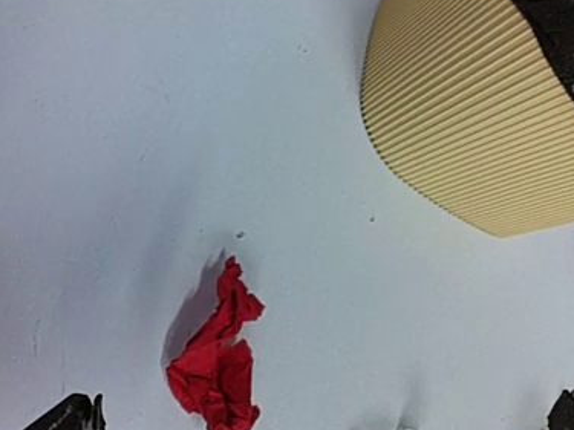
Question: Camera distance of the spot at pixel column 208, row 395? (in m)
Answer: 0.233 meters

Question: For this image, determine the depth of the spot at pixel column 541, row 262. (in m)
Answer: 0.425 meters

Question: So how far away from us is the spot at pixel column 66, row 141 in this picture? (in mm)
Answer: 240 millimeters

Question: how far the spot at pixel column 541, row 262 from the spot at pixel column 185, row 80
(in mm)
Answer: 338 millimeters

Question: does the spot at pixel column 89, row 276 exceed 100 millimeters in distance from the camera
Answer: yes

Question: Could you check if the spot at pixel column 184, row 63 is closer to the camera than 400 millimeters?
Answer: yes

